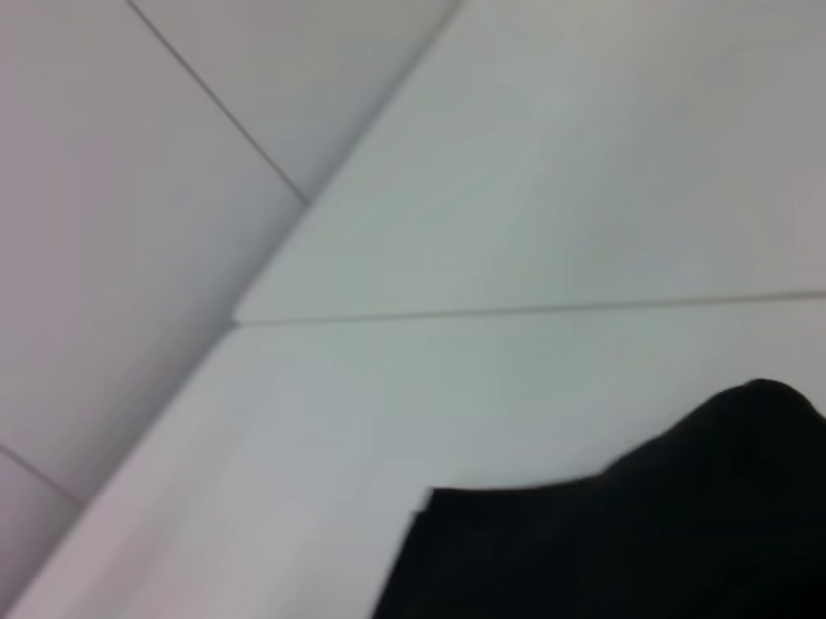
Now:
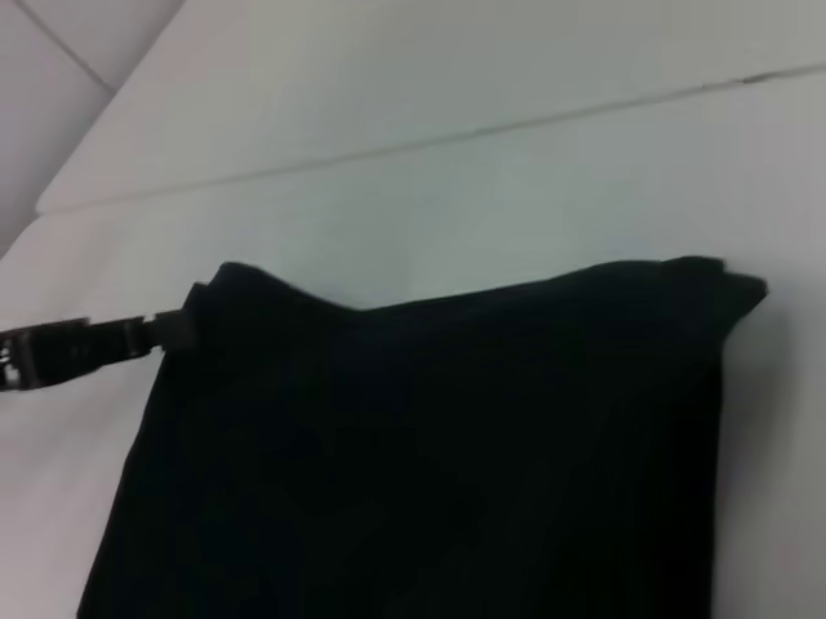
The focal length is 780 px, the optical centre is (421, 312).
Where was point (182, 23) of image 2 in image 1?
[380, 139]
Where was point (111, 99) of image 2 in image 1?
[306, 211]
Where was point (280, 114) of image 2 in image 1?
[505, 248]
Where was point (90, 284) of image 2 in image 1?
[297, 415]
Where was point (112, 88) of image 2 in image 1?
[308, 198]
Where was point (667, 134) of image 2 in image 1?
out of view
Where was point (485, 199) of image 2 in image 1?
[808, 389]
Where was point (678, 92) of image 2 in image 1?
out of view
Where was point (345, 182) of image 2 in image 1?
[599, 339]
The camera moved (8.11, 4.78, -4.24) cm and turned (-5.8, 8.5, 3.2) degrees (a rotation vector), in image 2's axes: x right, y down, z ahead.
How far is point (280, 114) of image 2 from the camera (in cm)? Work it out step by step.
In image 1: (505, 248)
Lens distortion: small
Without the rotation = (505, 248) rotated by (5.8, -8.5, -3.2) degrees = (383, 167)
Parallax in x = 383 - 280 = 103 px
Pixels from centre = 383 - 421 = -38 px
Depth = (focal length * move right - pixels from centre * move ahead) / parallax = (780 * 8.11 - (-38) * (-4.24)) / 103 = (6325.8 - 161.12) / 103 = 6164.68 / 103 = 59.9 cm
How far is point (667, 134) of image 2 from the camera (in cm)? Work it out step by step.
In image 1: out of view, so can't triangulate
Depth: about 35.7 cm
